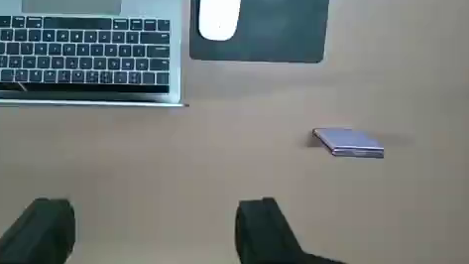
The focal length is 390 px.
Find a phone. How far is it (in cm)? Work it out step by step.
Location: (348, 141)
Endpoints: (321, 141), (381, 144)
Size in pixels = √((381 - 321)² + (144 - 141)²) = 60 px
True size ≈ 8.3 cm
Distance from the camera = focal length × true size / size in pixels = 390 × 8.3 / 60 = 54.0 cm
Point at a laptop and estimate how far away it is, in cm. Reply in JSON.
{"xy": [69, 24], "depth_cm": 52.5}
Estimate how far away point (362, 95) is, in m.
0.61
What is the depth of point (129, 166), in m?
0.63
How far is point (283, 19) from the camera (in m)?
0.58
